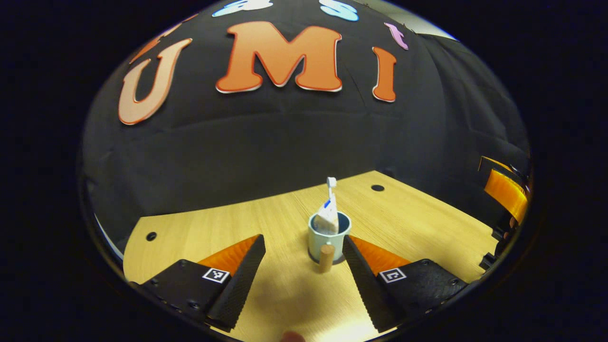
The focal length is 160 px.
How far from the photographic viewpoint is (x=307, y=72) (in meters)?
0.387

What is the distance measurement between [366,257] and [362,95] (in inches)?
25.73

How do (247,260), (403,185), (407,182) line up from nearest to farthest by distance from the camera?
(247,260), (403,185), (407,182)

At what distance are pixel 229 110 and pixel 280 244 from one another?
44.5 centimetres

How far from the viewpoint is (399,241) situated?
31.8cm

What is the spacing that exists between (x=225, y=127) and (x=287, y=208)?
363 mm

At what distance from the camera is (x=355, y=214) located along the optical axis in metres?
0.453

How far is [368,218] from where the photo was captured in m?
0.432

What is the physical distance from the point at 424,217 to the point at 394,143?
53.7 cm

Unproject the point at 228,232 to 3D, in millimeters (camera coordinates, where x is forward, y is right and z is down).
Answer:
(393, -229, 197)

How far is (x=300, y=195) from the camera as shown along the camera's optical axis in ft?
1.918

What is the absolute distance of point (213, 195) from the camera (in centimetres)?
46.5

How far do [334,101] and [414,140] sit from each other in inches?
21.60

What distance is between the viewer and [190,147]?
359 millimetres

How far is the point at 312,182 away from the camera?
24.84 inches

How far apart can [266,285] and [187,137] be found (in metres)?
0.485

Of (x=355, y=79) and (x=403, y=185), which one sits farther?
(x=403, y=185)

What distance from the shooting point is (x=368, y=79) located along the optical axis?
486mm

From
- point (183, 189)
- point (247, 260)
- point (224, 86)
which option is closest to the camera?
point (247, 260)

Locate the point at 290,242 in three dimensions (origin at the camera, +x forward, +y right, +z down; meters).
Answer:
(0.365, -0.033, 0.202)

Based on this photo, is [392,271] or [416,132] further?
[416,132]

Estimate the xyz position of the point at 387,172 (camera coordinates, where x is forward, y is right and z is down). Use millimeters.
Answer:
(835, 517, -21)

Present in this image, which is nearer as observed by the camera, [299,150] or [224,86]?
[224,86]
